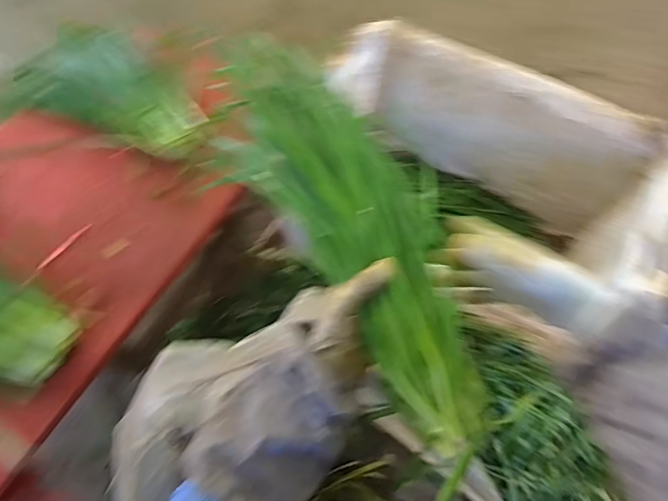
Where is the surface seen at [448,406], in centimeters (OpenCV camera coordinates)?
(9.6, 13.0, 34.2)

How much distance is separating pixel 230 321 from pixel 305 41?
0.705 metres

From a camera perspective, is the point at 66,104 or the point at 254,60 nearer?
the point at 254,60

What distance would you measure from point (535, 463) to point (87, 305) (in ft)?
2.521

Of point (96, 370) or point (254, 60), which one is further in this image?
point (96, 370)

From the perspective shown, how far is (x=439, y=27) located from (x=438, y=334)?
46.96 inches

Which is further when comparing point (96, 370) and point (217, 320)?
point (217, 320)

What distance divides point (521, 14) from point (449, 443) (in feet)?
4.394

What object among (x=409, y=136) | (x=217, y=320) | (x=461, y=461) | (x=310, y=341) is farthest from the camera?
(x=409, y=136)

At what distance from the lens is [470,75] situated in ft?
2.882

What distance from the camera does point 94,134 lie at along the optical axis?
0.873 metres

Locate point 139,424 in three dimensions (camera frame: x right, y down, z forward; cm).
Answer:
(-20.4, 18.4, 45.7)

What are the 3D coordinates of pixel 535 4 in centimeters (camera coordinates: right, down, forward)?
(60.7, -73.9, 121.5)

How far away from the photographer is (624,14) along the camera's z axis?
1.163 m

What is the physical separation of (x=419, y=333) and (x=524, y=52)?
1.264m

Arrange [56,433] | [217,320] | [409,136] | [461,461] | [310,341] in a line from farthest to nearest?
[409,136] > [217,320] > [56,433] > [310,341] > [461,461]

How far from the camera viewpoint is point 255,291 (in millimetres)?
1015

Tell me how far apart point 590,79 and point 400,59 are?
76.0cm

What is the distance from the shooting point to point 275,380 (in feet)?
1.204

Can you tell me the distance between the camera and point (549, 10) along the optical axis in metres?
1.215

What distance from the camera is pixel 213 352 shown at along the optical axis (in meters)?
0.602

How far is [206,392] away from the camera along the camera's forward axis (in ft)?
1.553

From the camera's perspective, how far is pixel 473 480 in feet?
1.558
